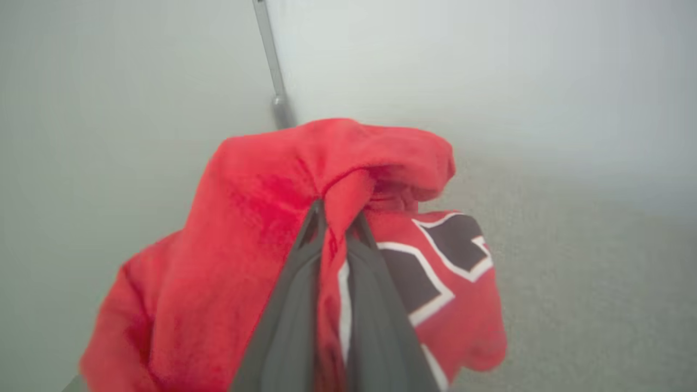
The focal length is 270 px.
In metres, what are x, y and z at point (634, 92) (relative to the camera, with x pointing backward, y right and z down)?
(-0.317, 0.367, -0.122)

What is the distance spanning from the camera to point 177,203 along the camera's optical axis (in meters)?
0.495

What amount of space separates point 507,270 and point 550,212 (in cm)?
10.7

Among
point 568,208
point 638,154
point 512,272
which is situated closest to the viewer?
point 512,272

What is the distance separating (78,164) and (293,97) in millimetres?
421

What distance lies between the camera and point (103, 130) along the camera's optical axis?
34.4 centimetres

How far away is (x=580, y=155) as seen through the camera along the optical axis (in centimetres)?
39.9

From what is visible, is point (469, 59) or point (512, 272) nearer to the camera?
point (512, 272)

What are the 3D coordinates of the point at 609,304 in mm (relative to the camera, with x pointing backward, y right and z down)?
(-219, 230, 101)

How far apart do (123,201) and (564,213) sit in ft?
1.976

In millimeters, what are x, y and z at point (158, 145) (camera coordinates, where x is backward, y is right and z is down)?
(-419, -300, -68)

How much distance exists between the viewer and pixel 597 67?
321 mm

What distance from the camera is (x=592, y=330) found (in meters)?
0.205

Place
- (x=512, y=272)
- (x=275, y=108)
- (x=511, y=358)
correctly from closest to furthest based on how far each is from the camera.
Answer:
(x=511, y=358) → (x=512, y=272) → (x=275, y=108)

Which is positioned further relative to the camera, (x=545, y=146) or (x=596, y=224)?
(x=545, y=146)

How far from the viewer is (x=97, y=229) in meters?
0.383

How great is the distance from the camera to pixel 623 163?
37.3 cm

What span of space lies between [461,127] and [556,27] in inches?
7.41

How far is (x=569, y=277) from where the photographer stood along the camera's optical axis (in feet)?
0.780

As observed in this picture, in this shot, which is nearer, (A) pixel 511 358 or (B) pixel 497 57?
(A) pixel 511 358

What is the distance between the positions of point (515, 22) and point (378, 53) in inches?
8.12

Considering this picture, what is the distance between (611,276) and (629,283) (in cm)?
1.6

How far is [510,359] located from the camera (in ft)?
0.639
